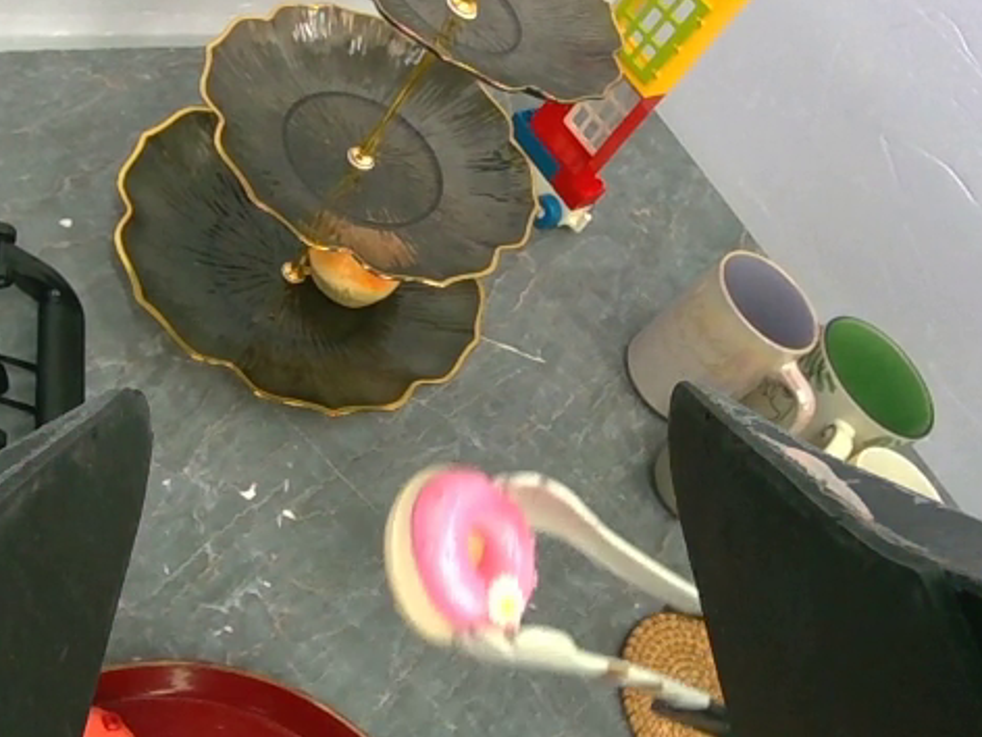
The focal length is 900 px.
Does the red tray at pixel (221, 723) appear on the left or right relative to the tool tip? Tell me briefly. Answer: I'd say left.
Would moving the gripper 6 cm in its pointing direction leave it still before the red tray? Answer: no
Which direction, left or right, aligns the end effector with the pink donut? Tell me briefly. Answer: Right, as far as I can tell.
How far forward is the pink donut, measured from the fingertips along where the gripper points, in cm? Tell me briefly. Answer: 7 cm from the fingertips.
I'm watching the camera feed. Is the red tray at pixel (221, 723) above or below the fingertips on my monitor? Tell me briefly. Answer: The red tray at pixel (221, 723) appears below the fingertips in the picture.
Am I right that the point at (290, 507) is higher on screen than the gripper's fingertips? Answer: No.
